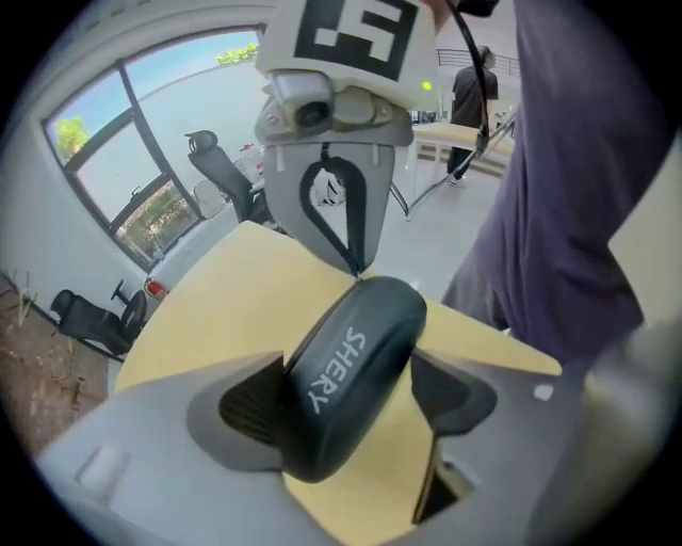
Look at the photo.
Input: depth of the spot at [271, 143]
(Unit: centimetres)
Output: Maybe 7.6 centimetres.
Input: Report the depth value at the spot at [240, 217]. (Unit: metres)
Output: The camera is 0.994 metres from the spot at [240, 217].
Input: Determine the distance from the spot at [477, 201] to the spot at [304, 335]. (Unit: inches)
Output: About 85.8 inches.
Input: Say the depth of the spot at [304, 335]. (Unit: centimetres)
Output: 15.2 centimetres.
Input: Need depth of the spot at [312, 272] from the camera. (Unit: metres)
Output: I'd say 0.199 metres.
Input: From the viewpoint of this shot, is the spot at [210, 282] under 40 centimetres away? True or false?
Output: true
